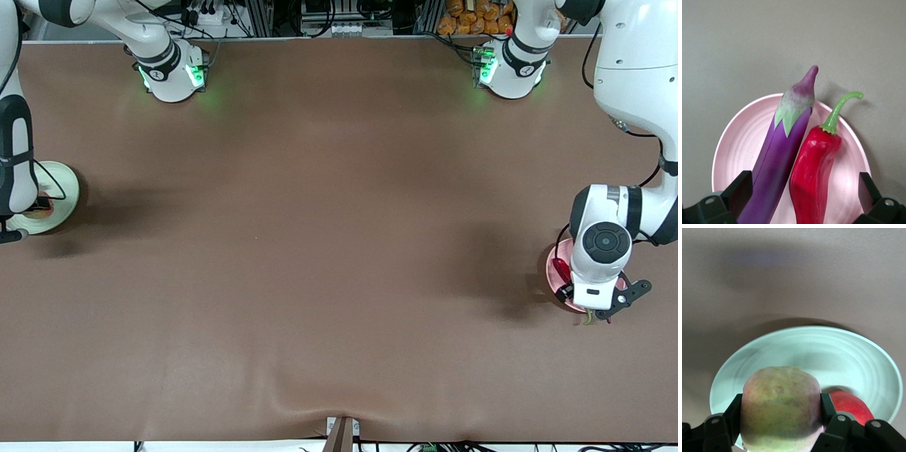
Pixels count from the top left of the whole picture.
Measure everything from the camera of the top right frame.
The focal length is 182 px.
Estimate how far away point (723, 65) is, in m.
0.276
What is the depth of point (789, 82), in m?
0.236
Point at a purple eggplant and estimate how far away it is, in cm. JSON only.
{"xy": [783, 149], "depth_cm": 17.0}
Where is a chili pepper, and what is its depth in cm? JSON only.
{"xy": [813, 170], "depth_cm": 16.8}
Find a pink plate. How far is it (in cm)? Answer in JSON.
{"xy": [741, 140], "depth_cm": 23.7}
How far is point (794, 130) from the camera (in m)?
0.169
